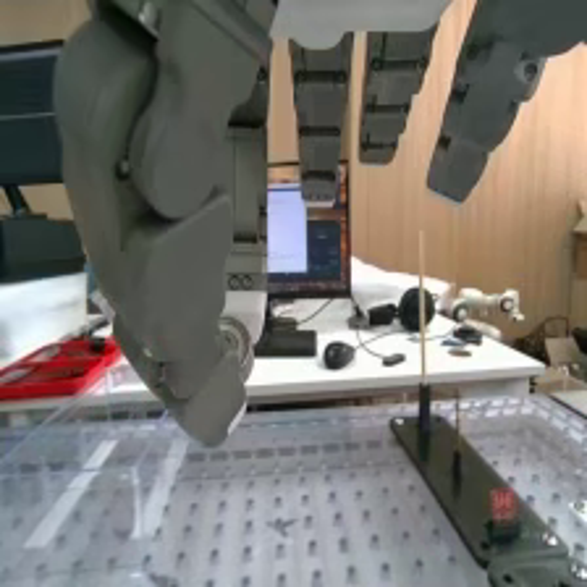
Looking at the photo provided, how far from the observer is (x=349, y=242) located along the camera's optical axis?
1.09 metres

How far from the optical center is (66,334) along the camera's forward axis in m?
1.17

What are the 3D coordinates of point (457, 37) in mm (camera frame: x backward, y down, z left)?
(-2615, -1408, -1175)

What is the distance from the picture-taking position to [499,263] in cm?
284.2

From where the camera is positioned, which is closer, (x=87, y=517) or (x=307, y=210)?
(x=87, y=517)

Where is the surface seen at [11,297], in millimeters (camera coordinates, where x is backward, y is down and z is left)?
(-953, 11, 765)

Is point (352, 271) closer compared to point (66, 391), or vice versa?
point (66, 391)

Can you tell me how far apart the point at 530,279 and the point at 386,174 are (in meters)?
1.41

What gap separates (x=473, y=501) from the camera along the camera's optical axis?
296 millimetres

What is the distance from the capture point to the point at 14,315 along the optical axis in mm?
959

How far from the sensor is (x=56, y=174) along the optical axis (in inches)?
43.09

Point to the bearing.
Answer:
(237, 341)

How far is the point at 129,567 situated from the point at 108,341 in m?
0.75

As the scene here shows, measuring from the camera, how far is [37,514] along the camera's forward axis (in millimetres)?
304

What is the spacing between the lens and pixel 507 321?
2890mm

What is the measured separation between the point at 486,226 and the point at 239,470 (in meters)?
2.93

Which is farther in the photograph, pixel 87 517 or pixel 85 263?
pixel 85 263

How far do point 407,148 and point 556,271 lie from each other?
1516 millimetres
